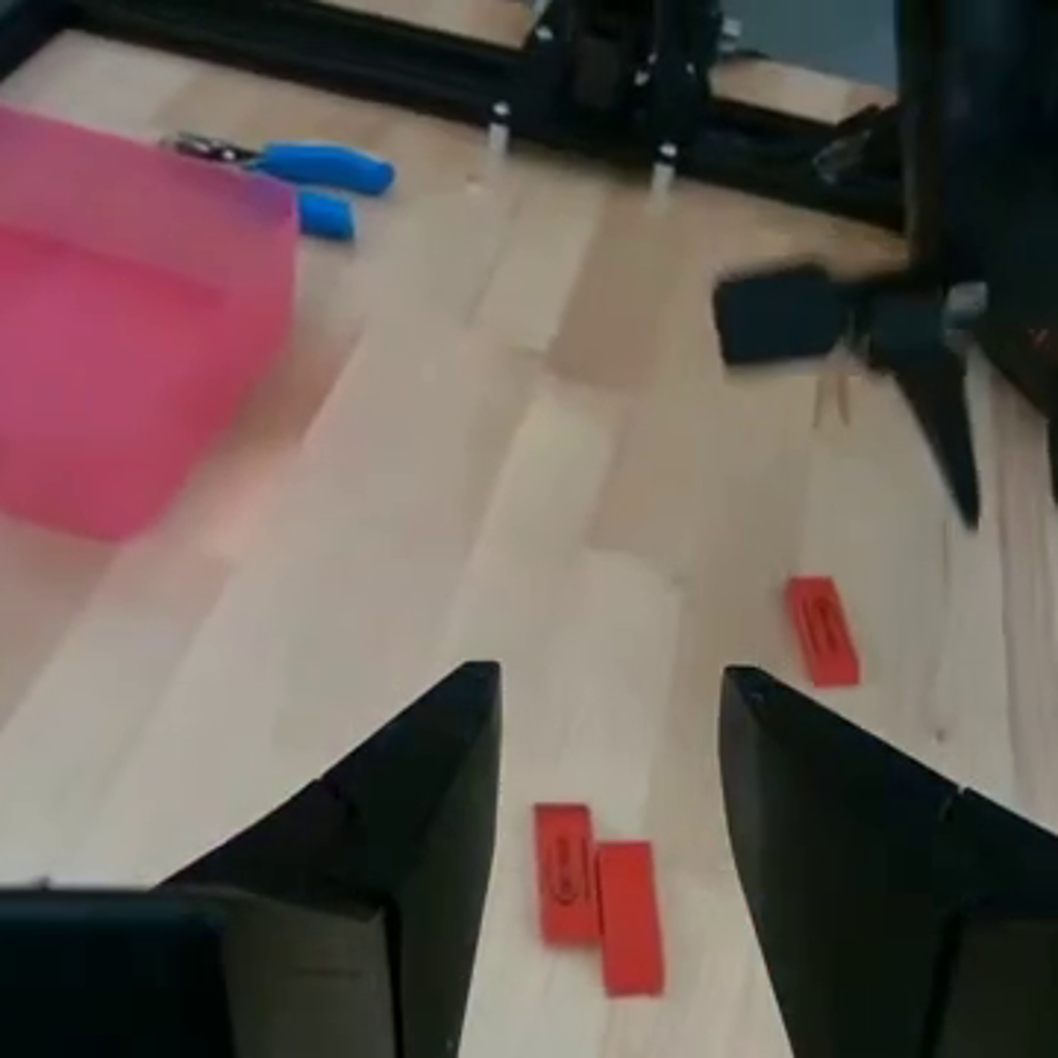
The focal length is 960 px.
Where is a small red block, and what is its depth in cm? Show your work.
Pixel: (630, 886)
Edge pixels: (625, 841), (635, 993)
Size in pixels = sqrt((635 - 625)^2 + (993 - 841)^2) = 152 px
Physical size: about 4.9 cm
Distance = focal length * physical size / size in pixels = 960 * 4.9 / 152 = 30.9 cm
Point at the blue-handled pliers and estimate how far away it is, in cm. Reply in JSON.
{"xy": [315, 163], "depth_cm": 55.1}
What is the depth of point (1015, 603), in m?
0.431
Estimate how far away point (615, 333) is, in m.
0.513
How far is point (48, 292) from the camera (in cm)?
48.5
